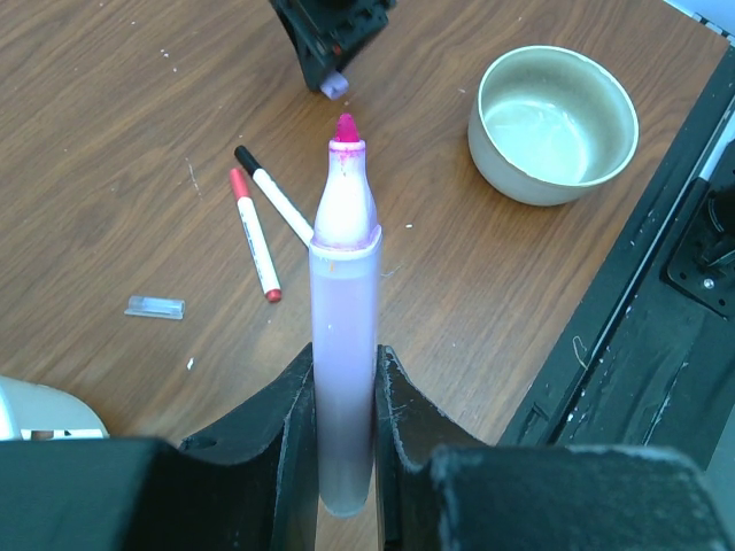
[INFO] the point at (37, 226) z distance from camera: 36.2 centimeters.
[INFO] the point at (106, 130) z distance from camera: 39.6 centimeters.
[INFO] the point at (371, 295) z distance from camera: 9.8 centimeters.
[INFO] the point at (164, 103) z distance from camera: 41.0 centimeters.
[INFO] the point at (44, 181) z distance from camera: 37.5 centimeters.
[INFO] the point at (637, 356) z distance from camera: 38.2 centimeters.
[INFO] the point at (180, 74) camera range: 42.2 centimeters.
